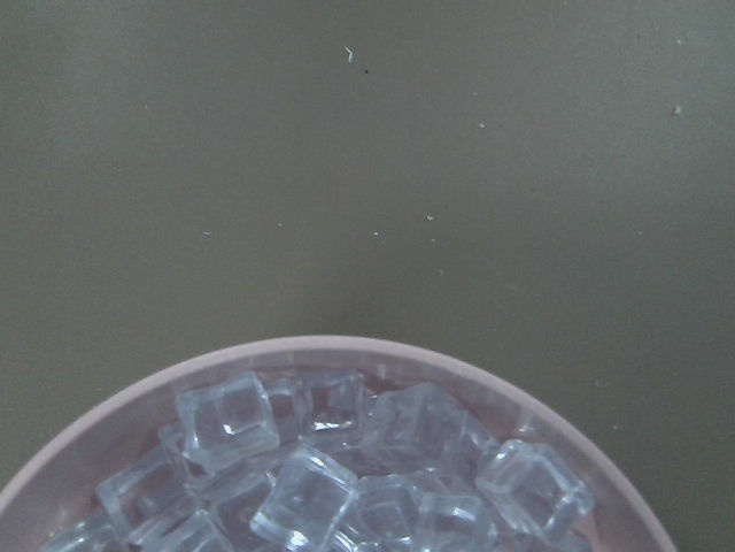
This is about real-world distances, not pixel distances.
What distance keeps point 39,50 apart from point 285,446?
0.22 m

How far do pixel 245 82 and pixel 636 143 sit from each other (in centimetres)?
18.3

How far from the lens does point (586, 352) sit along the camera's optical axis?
23.5 centimetres

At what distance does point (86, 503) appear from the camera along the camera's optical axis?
6.01 inches

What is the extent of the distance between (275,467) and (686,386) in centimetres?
18.4

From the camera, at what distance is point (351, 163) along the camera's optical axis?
0.24 meters

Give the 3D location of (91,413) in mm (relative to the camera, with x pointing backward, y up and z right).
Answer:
(-134, -34, -70)

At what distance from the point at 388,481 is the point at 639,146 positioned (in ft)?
0.62

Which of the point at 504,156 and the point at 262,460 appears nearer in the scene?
the point at 262,460

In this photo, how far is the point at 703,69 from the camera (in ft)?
0.83

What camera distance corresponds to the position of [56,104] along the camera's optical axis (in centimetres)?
24.3

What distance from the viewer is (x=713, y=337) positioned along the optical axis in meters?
0.24

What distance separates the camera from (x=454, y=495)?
0.541 feet

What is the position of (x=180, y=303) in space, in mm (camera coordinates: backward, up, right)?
(-234, -10, -82)

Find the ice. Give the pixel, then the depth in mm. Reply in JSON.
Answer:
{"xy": [300, 496], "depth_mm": 161}

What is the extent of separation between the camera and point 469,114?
0.810 ft

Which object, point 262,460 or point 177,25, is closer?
point 262,460

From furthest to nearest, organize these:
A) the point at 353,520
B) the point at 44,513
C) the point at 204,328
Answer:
the point at 204,328
the point at 353,520
the point at 44,513
